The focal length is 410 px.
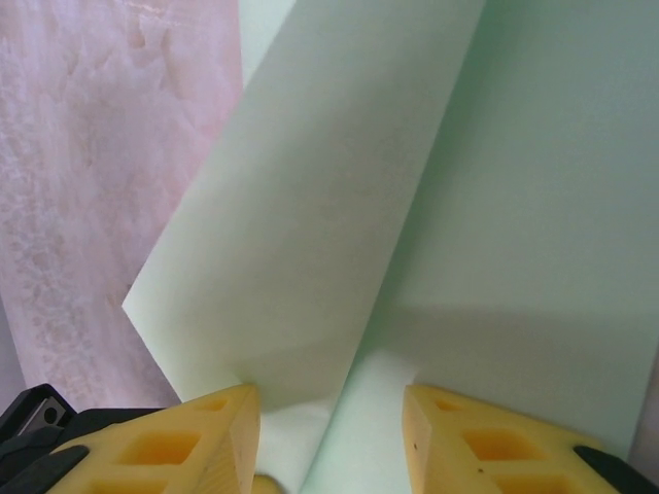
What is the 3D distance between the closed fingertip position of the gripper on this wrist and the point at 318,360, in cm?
1.4

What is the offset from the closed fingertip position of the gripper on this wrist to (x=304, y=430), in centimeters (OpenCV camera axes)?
(-0.8, 1.4, 1.6)

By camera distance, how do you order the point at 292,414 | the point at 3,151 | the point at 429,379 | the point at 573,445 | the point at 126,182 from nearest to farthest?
the point at 573,445 → the point at 429,379 → the point at 292,414 → the point at 126,182 → the point at 3,151

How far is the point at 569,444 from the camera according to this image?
6.3 cm

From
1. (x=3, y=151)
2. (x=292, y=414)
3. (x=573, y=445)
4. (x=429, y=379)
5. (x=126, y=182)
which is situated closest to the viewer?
(x=573, y=445)

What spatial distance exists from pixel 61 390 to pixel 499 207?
1.414ft

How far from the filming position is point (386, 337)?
93 mm

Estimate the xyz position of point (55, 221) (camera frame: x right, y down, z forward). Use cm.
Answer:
(-18.2, -2.0, 26.6)

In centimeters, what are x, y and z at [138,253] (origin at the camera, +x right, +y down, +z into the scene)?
(-8.6, 0.1, 18.2)

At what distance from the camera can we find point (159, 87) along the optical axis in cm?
14.0

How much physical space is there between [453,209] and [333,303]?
0.038 meters

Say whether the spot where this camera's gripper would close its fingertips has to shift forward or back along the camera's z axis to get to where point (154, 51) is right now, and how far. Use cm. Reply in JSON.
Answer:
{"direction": "forward", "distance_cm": 4.4}

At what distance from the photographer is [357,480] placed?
0.361 feet

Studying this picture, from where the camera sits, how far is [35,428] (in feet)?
0.493

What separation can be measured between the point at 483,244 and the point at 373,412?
5.2cm

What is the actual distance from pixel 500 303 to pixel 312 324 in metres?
0.047

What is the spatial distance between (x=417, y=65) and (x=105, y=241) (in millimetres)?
191

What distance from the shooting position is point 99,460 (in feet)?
0.198

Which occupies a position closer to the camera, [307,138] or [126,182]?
[307,138]

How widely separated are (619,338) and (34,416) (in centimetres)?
18.5

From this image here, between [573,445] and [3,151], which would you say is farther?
[3,151]

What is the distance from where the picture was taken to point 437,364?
0.085 m

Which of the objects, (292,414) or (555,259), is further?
(292,414)

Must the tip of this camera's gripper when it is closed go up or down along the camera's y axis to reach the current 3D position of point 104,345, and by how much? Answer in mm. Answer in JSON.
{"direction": "down", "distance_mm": 23}

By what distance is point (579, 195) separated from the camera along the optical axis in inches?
2.43

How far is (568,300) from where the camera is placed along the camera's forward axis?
6.6 cm

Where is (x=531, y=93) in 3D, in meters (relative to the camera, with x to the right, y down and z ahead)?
(0.032, -0.025, 0.063)
